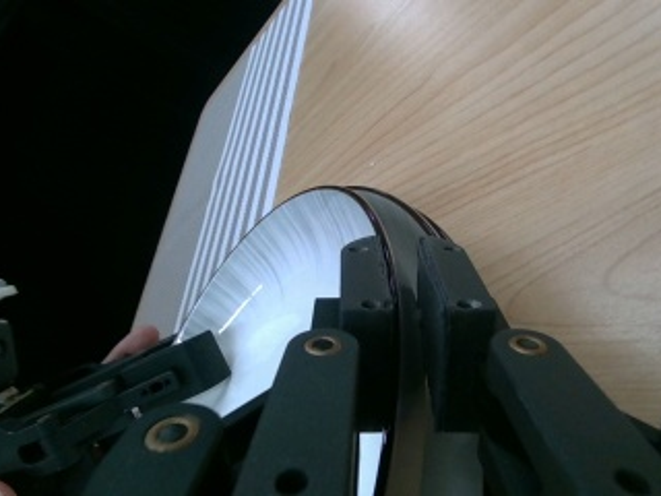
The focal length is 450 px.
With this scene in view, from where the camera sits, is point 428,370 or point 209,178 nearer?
point 428,370

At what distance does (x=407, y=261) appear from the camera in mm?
103

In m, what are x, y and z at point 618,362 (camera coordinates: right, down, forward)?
(0.070, 0.028, 0.103)

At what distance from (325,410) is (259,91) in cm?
45.6

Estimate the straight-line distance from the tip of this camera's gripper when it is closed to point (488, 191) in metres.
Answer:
0.067

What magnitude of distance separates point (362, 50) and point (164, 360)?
0.224 meters

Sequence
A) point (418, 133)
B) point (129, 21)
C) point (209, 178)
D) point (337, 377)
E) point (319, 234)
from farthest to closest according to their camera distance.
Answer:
point (129, 21) > point (209, 178) > point (418, 133) > point (319, 234) > point (337, 377)

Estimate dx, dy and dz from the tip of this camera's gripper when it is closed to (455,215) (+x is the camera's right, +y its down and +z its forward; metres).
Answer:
(0.031, -0.019, 0.056)

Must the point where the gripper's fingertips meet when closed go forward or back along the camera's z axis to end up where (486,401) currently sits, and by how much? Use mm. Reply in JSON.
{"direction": "back", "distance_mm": 41}

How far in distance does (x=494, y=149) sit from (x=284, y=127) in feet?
0.769

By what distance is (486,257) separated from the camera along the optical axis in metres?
0.148

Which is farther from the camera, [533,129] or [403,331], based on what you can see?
[533,129]

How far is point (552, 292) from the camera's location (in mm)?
124

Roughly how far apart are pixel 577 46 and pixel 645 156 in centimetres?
5.5

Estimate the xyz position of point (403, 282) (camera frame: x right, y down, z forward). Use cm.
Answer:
(1.6, 0.7, 9.6)

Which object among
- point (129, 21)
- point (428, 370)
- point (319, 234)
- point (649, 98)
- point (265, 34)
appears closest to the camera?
point (428, 370)

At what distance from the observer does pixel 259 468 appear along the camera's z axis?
0.048m

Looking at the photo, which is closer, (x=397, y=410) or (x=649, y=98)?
(x=397, y=410)

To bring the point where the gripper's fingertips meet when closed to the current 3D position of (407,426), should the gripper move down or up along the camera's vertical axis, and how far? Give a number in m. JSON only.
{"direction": "down", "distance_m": 0.025}

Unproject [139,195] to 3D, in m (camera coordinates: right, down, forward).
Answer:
(-0.473, -0.132, 1.152)

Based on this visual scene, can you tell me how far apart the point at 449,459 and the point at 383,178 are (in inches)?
6.17

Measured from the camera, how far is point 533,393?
0.186 feet

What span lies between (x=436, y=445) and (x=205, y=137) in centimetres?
59.2

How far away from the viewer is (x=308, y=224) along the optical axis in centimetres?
17.6

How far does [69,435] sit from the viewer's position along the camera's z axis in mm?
175

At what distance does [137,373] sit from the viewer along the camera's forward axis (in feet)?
0.643

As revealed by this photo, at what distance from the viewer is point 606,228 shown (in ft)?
0.385
